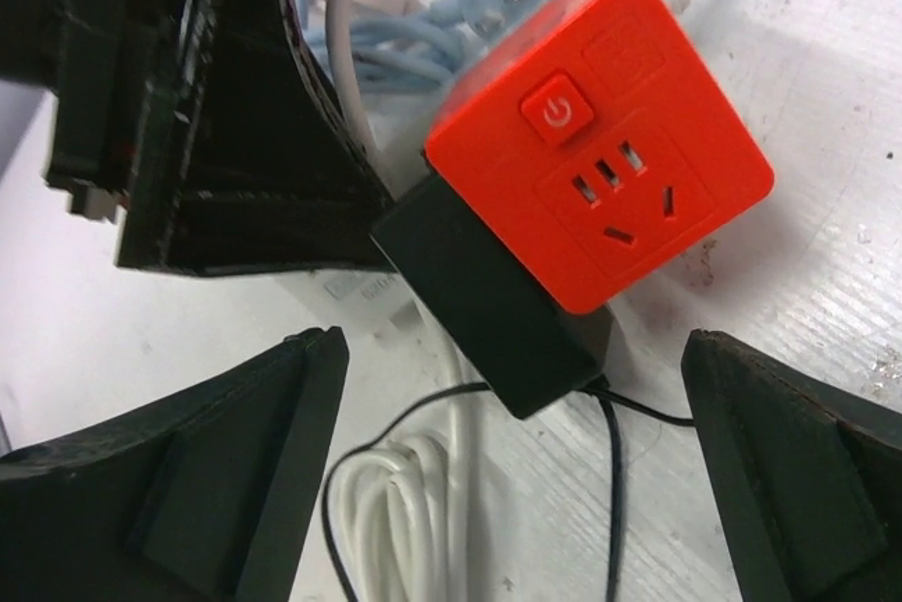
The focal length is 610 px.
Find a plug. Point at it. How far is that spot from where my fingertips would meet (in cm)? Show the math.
Where the fingertips would meet: at (512, 341), depth ≈ 14.9 cm
Plug: at (592, 149), depth ≈ 13.1 cm
Ahead = object depth − fingertip depth = 13.1 − 14.9 = -1.8 cm
Right of the fingertips ≈ 1.8 cm
Down from the fingertips ≈ -4.4 cm
Distance = √(ahead² + right² + down²) = √((-1.8)² + 1.8² + (-4.4)²) = 5.1 cm
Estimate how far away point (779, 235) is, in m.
0.184
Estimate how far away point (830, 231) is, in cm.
17.7
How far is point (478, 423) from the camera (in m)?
0.224
